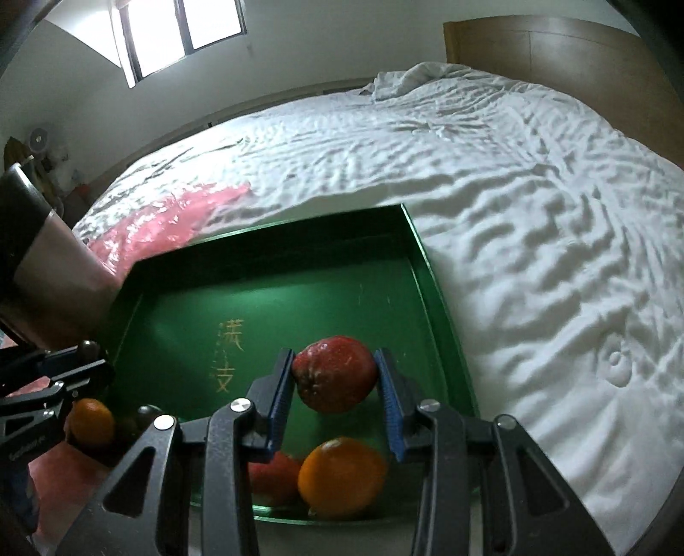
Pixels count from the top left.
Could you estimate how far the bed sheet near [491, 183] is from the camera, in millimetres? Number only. 245
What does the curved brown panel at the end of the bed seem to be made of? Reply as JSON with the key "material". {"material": "wood"}
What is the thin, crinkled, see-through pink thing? A plastic bag or sheet
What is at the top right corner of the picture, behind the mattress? It is a headboard of a bed.
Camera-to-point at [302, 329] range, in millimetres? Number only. 184
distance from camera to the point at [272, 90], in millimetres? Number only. 1372
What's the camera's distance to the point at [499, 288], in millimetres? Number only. 166
